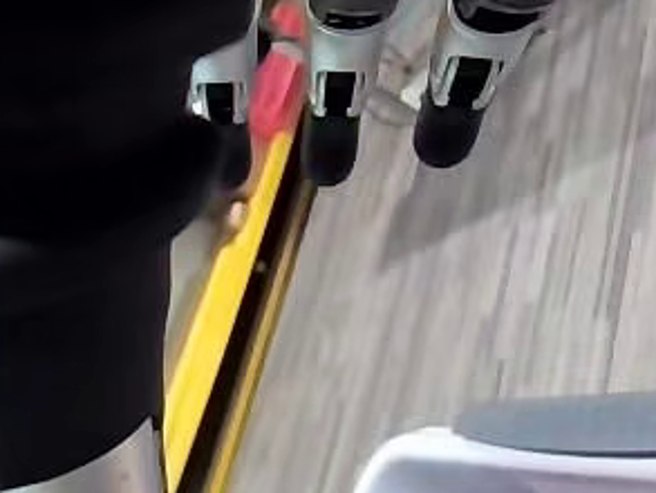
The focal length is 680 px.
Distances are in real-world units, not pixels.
<question>Any idea how far point <623, 330> is from point <625, 175>?</question>
<answer>258 mm.</answer>
<question>Report the depth value at point <623, 330>.</question>
<answer>965 mm.</answer>
<question>Looking at this photo, is point <332, 451> or point <625, 175> farther from where the picture was taken?</question>
<answer>Point <332, 451>.</answer>
<question>How much distance separates the camera from point <446, 149>?</question>
<answer>188 mm.</answer>
<question>Does point <361, 66> sit beyond the 300 mm mark from the camera? Answer yes or no.</question>
<answer>No.</answer>
<question>Compare the depth of point <422, 485> and point <460, 330>; which is closer to the camera?</question>
<answer>Point <422, 485>.</answer>
<question>Could you tell me how far apart point <361, 66> and point <460, 330> really are?</question>
<answer>1159 mm.</answer>
